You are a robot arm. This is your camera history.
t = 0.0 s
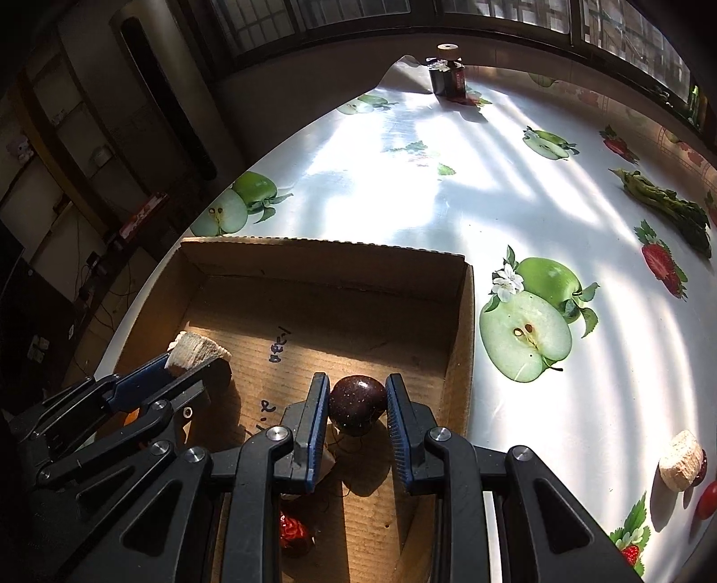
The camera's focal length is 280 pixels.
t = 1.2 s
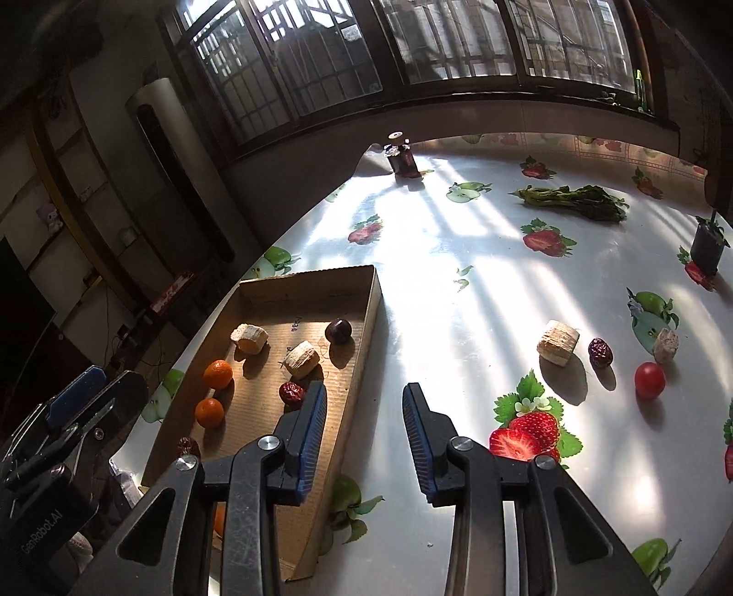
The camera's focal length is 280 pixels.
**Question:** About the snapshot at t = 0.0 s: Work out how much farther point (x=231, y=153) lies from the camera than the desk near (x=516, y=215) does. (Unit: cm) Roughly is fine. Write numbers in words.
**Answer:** one hundred twenty-eight centimetres

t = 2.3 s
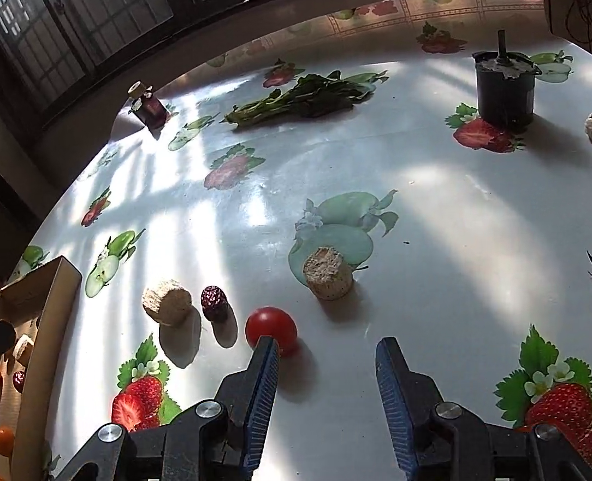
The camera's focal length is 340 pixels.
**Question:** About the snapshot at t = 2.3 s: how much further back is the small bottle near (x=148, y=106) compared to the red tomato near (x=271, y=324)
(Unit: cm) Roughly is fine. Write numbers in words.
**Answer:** forty-one centimetres

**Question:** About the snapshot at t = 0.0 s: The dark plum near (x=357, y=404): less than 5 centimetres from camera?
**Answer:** no

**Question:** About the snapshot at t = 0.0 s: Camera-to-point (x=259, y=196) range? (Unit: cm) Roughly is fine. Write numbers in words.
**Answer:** twenty-four centimetres

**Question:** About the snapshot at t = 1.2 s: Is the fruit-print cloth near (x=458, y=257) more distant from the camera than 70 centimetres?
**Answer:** no

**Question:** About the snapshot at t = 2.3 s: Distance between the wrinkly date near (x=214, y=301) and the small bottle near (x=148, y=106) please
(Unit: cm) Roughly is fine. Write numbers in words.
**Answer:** fifty-five centimetres

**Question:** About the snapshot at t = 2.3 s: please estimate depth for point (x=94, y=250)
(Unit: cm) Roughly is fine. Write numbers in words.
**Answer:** thirty-eight centimetres

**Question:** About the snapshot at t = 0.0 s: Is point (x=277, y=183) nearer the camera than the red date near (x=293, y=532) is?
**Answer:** no

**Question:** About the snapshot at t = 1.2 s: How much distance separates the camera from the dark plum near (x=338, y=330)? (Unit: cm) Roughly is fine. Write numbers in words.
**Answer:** twenty-seven centimetres

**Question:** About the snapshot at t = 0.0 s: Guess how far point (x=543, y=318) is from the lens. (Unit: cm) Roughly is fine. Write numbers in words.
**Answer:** thirteen centimetres

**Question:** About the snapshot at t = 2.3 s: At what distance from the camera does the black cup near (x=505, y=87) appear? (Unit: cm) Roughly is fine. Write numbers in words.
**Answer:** twenty-three centimetres

